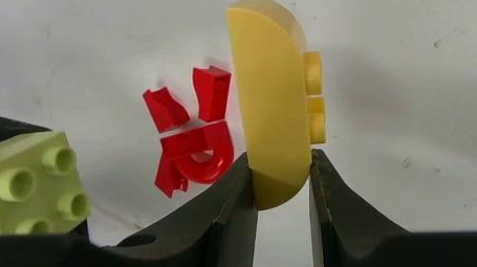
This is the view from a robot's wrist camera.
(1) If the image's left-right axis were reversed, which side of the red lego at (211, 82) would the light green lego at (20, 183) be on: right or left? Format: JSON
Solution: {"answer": "right"}
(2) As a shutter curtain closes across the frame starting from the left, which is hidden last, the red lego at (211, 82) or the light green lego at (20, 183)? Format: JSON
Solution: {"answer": "the red lego"}
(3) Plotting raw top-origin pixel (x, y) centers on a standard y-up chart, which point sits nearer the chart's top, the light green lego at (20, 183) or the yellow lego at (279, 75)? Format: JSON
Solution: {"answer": "the light green lego"}
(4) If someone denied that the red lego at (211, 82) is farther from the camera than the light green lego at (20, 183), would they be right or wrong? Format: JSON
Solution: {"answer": "wrong"}
